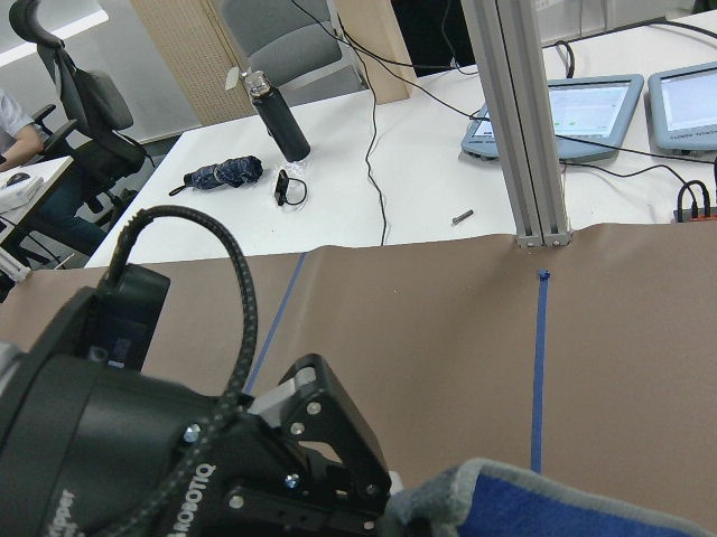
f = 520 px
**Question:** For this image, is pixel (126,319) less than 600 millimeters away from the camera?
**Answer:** Yes

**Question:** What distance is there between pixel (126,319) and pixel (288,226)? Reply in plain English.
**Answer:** Roughly 903 millimeters in a straight line.

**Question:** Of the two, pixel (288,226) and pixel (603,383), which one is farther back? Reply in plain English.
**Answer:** I think pixel (288,226).

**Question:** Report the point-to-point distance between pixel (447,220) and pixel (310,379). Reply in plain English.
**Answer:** Approximately 800 millimeters.

